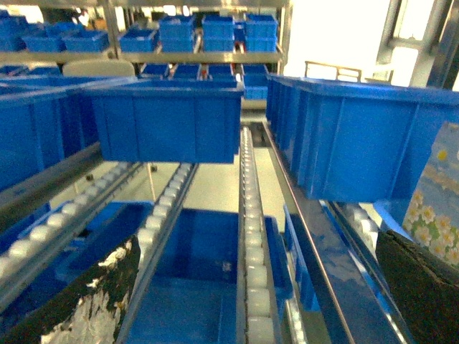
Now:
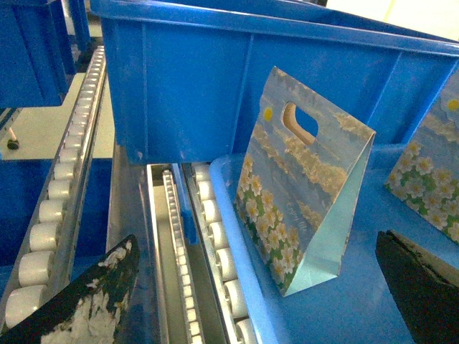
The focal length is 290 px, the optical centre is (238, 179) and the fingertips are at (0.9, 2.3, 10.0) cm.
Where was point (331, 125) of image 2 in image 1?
out of view
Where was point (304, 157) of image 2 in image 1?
out of view
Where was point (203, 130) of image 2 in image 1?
[367, 176]
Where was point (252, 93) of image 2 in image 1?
[412, 148]
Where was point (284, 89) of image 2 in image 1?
[457, 136]
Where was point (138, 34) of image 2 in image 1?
[338, 105]
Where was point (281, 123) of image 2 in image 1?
[457, 160]
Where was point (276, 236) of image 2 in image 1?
[456, 252]
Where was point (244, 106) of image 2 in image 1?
[405, 159]
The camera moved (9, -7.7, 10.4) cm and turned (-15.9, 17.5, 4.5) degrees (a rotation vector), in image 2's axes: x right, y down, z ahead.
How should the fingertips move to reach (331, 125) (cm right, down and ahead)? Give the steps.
Match in image 1: out of view, so can't triangulate
Estimated depth ≈ 18.4 cm
Right of the camera = (x − centre x) × depth / focal length = (331 − 238) × 18.4 / 290 = 5.9 cm
Down from the camera = (y − centre y) × depth / focal length = (125 − 179) × 18.4 / 290 = -3.4 cm
From the fingertips = (right, down, depth) − fingertips = (5.9, -3.4, 18.4) − (0.9, 2.3, 10.0) = (5.0, -5.7, 8.4) cm
Between the fingers? no
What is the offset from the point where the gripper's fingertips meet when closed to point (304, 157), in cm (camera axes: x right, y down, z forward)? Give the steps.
Match in image 1: out of view, so can't triangulate
Estimated depth ≈ 20.8 cm
Right of the camera = (x − centre x) × depth / focal length = (304 − 238) × 20.8 / 290 = 4.7 cm
Down from the camera = (y − centre y) × depth / focal length = (157 − 179) × 20.8 / 290 = -1.6 cm
From the fingertips = (right, down, depth) − fingertips = (4.7, -1.6, 20.8) − (0.9, 2.3, 10.0) = (3.8, -3.9, 10.8) cm
Between the fingers? no
